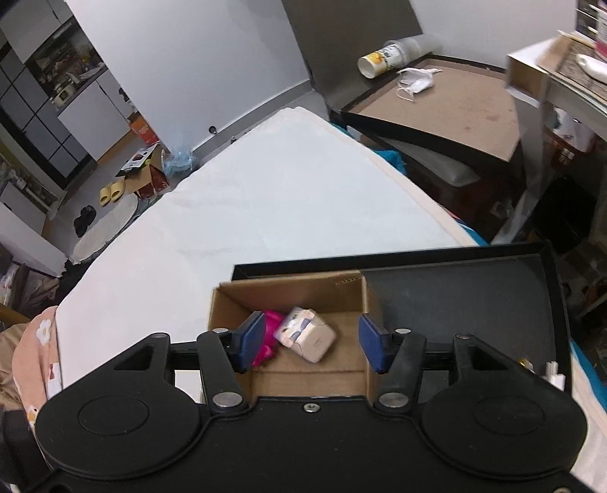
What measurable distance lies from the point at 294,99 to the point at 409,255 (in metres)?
1.518

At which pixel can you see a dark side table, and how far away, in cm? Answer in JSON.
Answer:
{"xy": [448, 99], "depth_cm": 51.2}

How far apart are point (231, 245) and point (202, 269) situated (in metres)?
0.062

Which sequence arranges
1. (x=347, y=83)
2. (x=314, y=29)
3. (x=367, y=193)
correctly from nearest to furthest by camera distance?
(x=367, y=193) < (x=314, y=29) < (x=347, y=83)

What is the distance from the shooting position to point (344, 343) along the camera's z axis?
0.987 ft

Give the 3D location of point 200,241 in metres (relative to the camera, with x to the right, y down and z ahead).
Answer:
(-0.194, -0.017, 0.470)

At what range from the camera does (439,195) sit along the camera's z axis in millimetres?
450

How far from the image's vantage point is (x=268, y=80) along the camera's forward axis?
4.455ft

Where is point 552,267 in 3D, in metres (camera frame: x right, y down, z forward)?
(0.284, 0.020, 0.242)

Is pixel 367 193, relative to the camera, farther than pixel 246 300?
Yes

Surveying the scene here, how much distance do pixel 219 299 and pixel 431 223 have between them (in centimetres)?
27.8

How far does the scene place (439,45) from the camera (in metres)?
0.612

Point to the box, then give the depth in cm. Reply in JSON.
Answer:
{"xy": [288, 296], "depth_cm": 28.4}

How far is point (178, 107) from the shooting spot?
120.8cm

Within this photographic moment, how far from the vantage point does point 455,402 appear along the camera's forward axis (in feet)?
0.168

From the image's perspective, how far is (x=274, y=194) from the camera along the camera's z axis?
18.46 inches

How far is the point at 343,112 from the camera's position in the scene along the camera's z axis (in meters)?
0.520

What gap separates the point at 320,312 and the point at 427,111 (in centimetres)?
46.8

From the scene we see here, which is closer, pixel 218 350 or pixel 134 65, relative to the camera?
pixel 218 350
